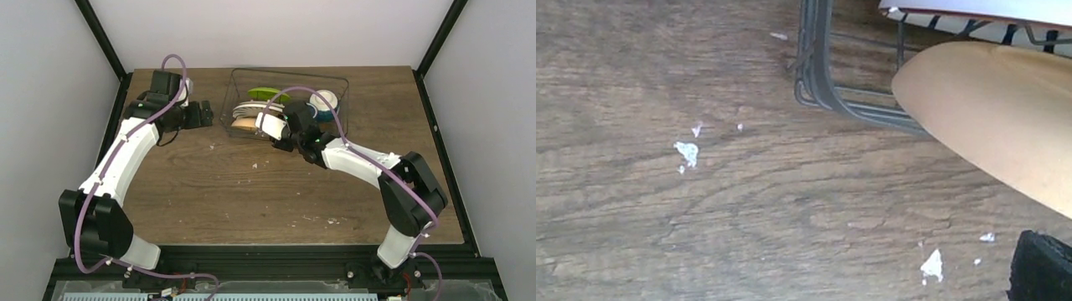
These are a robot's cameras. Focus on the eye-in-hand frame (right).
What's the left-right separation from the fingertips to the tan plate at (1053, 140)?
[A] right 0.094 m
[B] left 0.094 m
A
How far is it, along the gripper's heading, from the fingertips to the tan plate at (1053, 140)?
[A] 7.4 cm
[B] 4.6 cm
A
